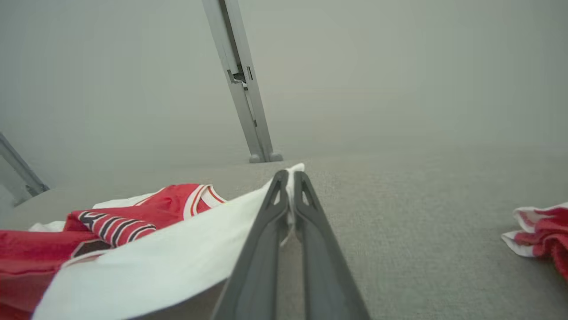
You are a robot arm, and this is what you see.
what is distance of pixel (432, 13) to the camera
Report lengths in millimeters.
Roughly 473 mm from the viewpoint.
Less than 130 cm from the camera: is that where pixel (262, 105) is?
yes
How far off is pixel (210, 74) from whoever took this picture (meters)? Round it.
0.60 m.
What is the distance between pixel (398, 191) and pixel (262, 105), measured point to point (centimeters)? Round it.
About 46 cm, straight-line.
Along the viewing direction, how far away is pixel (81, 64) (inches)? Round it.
That's 25 in.
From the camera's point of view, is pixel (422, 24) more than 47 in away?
no
